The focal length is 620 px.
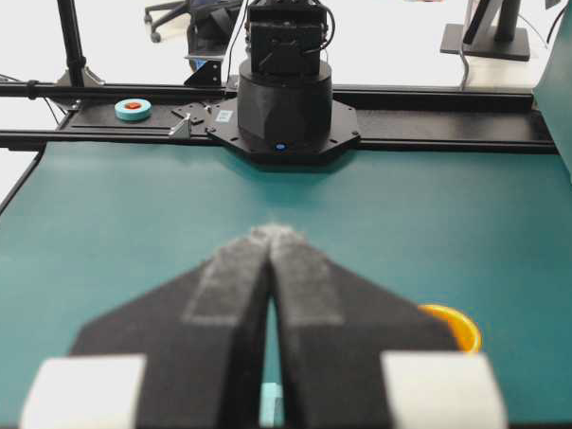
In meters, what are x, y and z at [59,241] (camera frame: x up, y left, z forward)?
(-0.029, 0.243, 0.655)

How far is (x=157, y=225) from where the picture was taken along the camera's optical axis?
2.255 ft

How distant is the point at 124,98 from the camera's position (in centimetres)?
99.0

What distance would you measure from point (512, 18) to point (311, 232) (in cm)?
107.4

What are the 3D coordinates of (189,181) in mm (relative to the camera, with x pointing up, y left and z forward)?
(42, 122, 779)

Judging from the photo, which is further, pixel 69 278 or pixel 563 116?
pixel 563 116

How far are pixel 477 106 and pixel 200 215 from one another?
538 millimetres

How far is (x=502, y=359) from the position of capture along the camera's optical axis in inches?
20.69

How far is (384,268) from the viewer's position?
24.95 inches

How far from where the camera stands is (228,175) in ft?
2.609

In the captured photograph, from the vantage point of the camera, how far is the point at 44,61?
1162 mm

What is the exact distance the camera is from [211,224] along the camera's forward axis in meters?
0.693

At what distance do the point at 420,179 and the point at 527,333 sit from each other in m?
0.296

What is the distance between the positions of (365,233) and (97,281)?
0.291m

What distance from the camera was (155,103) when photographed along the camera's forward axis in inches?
38.95

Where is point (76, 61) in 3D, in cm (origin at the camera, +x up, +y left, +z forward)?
(24.0, 32.8, 96.3)

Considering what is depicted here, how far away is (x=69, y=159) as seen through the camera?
82.1 centimetres

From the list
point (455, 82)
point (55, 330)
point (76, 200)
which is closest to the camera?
point (55, 330)

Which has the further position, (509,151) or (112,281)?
(509,151)

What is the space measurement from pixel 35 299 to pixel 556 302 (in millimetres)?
496

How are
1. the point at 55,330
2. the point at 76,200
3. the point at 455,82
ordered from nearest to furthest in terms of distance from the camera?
the point at 55,330
the point at 76,200
the point at 455,82

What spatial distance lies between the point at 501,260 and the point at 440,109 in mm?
416

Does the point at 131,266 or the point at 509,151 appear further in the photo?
the point at 509,151
